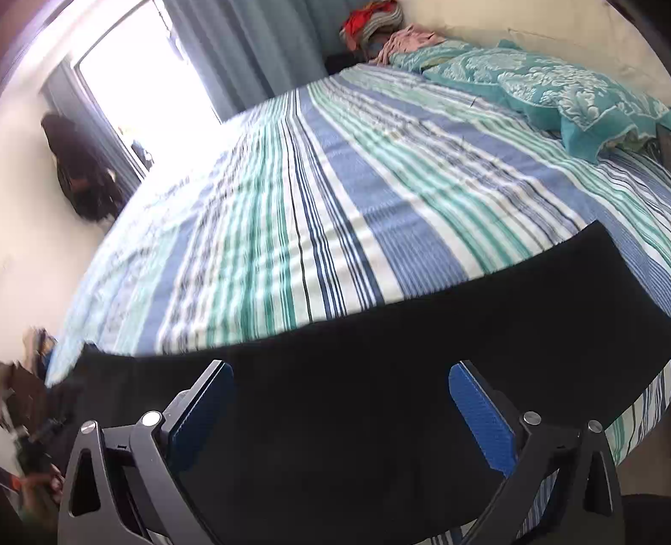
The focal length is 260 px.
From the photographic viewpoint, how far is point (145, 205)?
73.6 cm

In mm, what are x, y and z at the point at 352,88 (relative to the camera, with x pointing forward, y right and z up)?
(788, 60, 678)

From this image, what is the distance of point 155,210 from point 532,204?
0.844 metres

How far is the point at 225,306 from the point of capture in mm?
261

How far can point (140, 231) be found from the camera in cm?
55.2

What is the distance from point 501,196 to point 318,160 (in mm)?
320

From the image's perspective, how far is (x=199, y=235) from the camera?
15.66 inches

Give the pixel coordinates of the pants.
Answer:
[421,357]

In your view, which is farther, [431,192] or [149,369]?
[431,192]

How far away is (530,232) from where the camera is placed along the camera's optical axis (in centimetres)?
19.3

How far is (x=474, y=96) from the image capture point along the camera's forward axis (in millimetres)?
441

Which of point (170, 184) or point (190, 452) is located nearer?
point (190, 452)

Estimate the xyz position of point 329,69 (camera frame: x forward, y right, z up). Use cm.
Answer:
(162.9, -5.4, 162.5)

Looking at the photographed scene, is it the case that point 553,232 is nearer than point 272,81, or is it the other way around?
point 553,232

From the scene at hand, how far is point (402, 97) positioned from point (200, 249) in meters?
0.621

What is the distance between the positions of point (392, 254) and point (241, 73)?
7.487ft

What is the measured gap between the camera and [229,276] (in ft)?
0.983

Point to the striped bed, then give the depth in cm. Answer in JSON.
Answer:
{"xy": [357, 187], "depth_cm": 34.4}

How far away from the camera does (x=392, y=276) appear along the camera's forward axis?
0.218 metres
